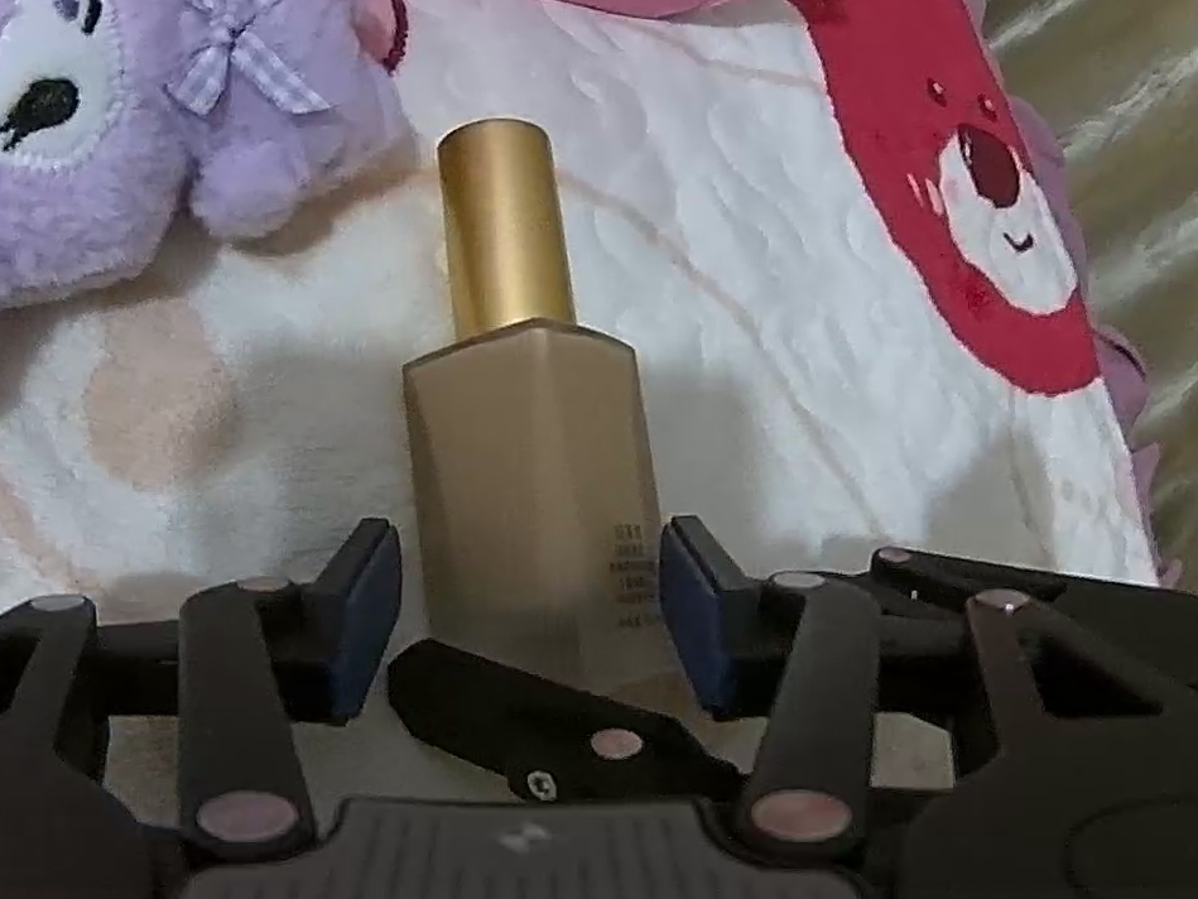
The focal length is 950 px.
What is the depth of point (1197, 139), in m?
0.570
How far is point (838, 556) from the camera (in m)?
0.226
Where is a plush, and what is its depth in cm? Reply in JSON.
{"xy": [42, 77], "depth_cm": 11.9}
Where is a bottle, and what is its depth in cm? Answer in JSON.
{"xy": [533, 476], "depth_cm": 15.0}
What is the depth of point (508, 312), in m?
0.164
